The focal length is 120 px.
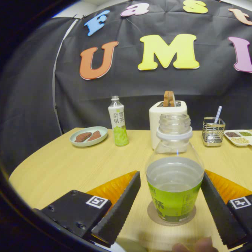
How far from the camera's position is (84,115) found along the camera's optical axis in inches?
31.65

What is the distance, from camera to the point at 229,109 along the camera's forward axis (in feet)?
1.524

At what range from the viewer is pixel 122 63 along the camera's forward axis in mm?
621

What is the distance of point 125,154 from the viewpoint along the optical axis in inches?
16.40

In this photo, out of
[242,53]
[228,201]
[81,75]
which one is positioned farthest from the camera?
[81,75]

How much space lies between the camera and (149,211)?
7.08 inches

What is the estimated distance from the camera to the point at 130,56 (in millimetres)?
592

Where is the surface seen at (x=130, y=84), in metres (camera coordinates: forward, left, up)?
(0.639, -0.010, 0.257)

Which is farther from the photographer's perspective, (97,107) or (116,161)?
(97,107)

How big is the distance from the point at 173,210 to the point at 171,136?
0.112 m

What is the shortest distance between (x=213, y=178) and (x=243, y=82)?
683 millimetres

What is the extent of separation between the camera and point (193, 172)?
0.093 metres

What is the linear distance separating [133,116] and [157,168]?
1.922 ft

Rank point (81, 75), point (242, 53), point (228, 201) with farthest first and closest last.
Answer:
1. point (81, 75)
2. point (242, 53)
3. point (228, 201)

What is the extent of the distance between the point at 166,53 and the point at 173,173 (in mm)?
669

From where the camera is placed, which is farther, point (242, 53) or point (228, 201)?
point (242, 53)

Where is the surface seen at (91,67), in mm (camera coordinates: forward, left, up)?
(701, 276, 427)

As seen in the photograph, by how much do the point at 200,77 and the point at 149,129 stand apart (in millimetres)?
428

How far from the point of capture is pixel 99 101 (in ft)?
2.421

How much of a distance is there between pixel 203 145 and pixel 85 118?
0.729 meters

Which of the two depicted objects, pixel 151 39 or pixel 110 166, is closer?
pixel 110 166

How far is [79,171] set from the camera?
1.121 feet

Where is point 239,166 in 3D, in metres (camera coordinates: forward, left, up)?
(0.213, -0.311, -0.144)
